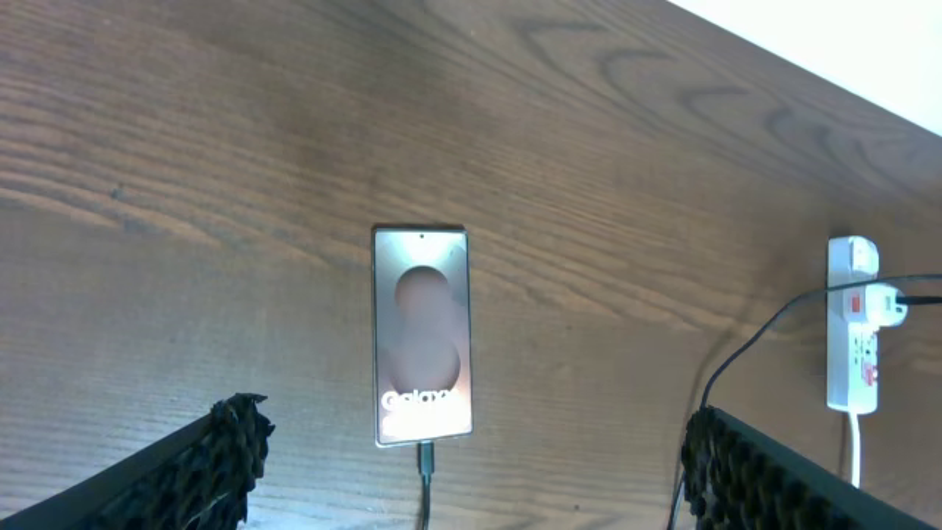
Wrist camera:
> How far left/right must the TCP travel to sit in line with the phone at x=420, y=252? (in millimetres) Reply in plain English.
The arm's lateral step to align the jaws with the phone at x=420, y=252 is 43 millimetres left.
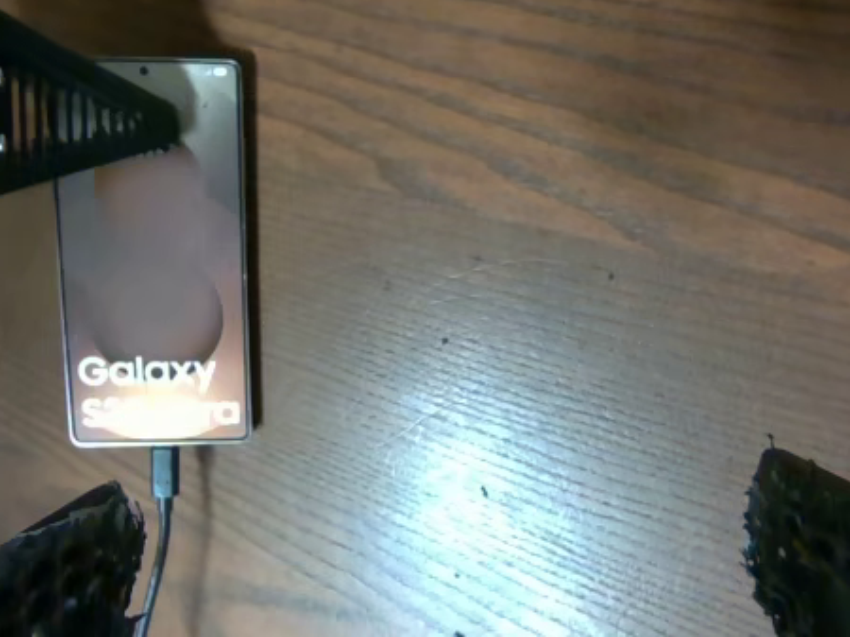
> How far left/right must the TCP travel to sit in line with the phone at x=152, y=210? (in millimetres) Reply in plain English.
The arm's lateral step to align the jaws with the phone at x=152, y=210 is 116 millimetres left.
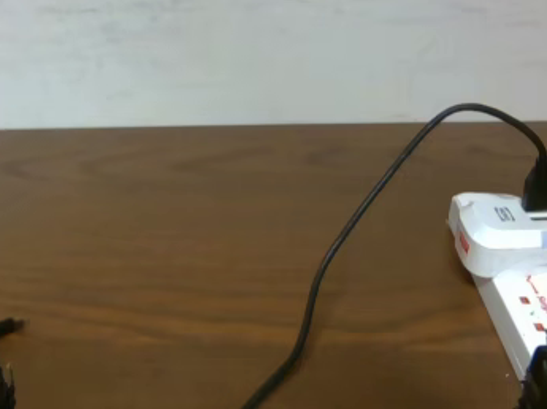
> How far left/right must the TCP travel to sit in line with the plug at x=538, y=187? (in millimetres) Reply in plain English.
The arm's lateral step to align the jaws with the plug at x=538, y=187 is 177 millimetres right.
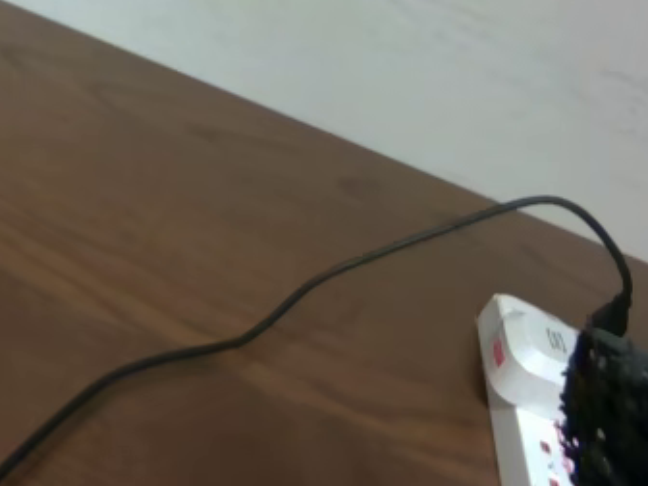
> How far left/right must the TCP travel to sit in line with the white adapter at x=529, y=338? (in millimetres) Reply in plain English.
The arm's lateral step to align the jaws with the white adapter at x=529, y=338 is 156 millimetres right.
